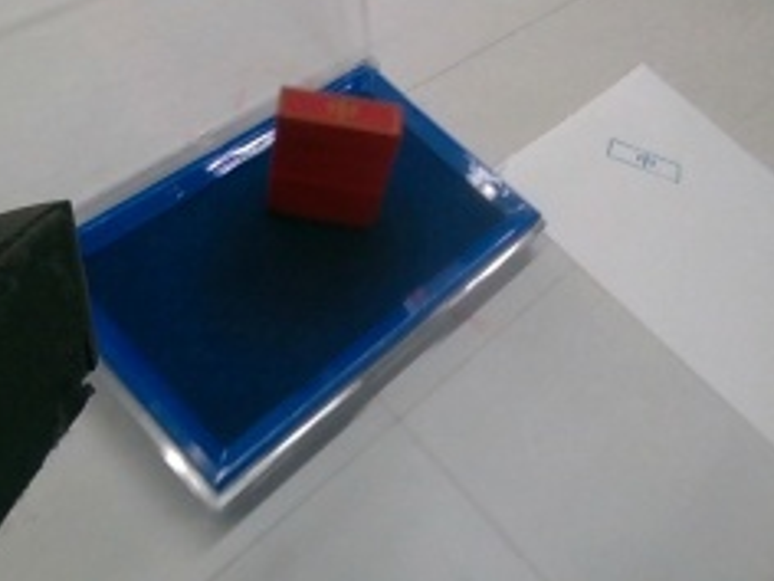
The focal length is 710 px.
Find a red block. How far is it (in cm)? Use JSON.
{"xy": [336, 152], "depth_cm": 19.4}
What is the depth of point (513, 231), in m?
0.228
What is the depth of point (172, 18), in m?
0.265
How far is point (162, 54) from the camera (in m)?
0.256
